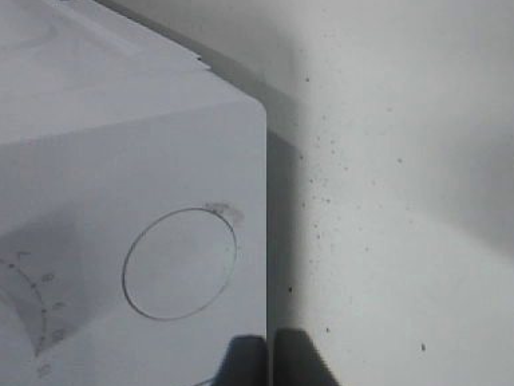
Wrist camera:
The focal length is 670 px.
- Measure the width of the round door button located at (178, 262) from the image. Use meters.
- 0.035 meters
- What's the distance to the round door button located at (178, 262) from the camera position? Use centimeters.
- 18.3 centimeters
